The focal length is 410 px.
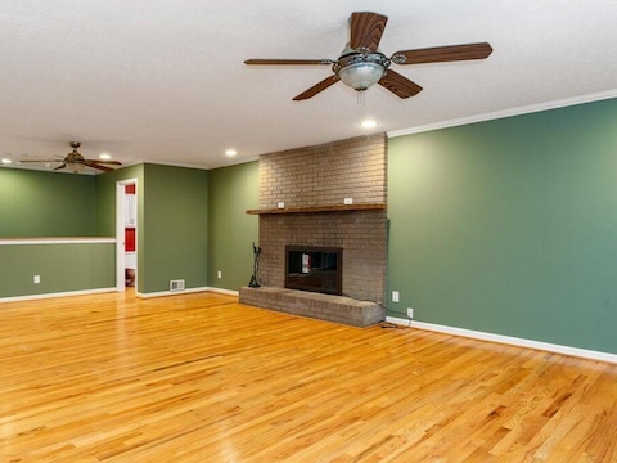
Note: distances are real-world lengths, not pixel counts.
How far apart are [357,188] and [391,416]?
3.37 m

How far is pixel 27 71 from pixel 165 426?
2.80m

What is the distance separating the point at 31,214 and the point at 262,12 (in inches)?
298

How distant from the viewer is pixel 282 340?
14.5ft

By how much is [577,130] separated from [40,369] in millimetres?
5281

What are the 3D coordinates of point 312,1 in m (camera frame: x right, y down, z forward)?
(0.02, -1.23, 2.25)

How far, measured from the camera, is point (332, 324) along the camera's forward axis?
17.0 ft

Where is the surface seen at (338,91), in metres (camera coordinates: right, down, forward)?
(0.26, -1.24, 3.73)

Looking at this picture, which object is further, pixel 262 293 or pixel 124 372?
pixel 262 293

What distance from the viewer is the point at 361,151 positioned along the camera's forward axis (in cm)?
553

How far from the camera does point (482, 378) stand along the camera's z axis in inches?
135

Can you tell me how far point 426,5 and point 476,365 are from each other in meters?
2.90

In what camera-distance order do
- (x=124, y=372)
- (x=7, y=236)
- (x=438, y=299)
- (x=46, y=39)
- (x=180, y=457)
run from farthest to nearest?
1. (x=7, y=236)
2. (x=438, y=299)
3. (x=124, y=372)
4. (x=46, y=39)
5. (x=180, y=457)

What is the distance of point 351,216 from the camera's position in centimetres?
570

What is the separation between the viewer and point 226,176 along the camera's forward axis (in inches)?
298

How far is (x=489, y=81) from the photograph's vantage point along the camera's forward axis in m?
3.58

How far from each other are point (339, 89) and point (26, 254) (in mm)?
5923

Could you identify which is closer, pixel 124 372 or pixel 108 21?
pixel 108 21

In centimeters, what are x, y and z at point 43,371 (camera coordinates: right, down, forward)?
(-223, 117, 331)

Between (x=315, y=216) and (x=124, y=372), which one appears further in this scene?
(x=315, y=216)

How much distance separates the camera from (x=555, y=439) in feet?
8.07

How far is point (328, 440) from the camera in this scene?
2340mm

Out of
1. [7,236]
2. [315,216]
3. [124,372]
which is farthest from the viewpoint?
[7,236]
